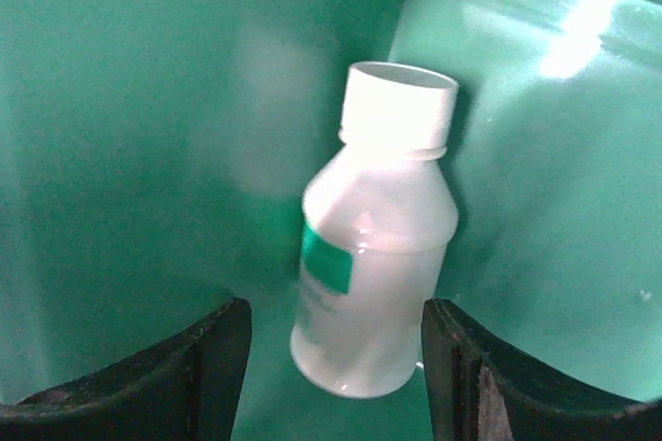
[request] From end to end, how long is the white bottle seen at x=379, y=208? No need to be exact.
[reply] around 4 inches
